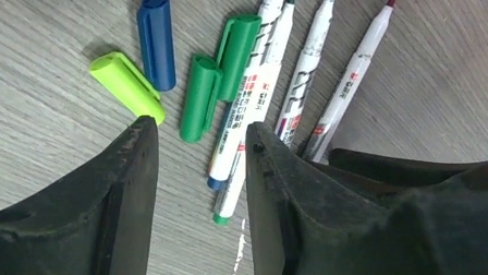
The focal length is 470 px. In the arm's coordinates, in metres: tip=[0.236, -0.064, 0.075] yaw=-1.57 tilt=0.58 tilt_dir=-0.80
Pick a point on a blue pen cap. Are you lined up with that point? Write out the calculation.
Blue pen cap: at (154, 15)
Where the gripper would land: (143, 60)
Gap right in the image ≈ 0.004 m
Gap up in the image ≈ 0.020 m
Image right, in the arm's axes = (cos(yaw), sin(yaw)) = (cos(-1.57), sin(-1.57)) = (0.001, -1.000)
Image up, in the arm's axes = (-sin(yaw), cos(yaw)) = (1.000, 0.001)
Move = gap right × image right + gap up × image up = 0.004 × (0.001, -1.000) + 0.020 × (1.000, 0.001) = (0.020, -0.004) m
Goal = tip + move = (0.236, -0.064) + (0.020, -0.004) = (0.256, -0.068) m
Distance to move = √(0.020² + (-0.004)²) = 0.02040 m
Lined up (within 0.02 m)? 0.02040 ≥ 0.02, so no
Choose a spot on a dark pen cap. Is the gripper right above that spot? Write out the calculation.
Dark pen cap: at (205, 78)
Where the gripper would land: (143, 60)
Gap right in the image ≈ 0.027 m
Gap up in the image ≈ -0.013 m
Image right, in the arm's axes = (cos(yaw), sin(yaw)) = (cos(-1.57), sin(-1.57)) = (0.001, -1.000)
Image up, in the arm's axes = (-sin(yaw), cos(yaw)) = (1.000, 0.001)
Move = gap right × image right + gap up × image up = 0.027 × (0.001, -1.000) + (-0.013) × (1.000, 0.001) = (-0.013, -0.027) m
Goal = tip + move = (0.236, -0.064) + (-0.013, -0.027) = (0.223, -0.091) m
Distance to move = √((-0.013)² + (-0.027)²) = 0.030 m
Lined up (within 0.02 m)? 0.030 ≥ 0.02, so no
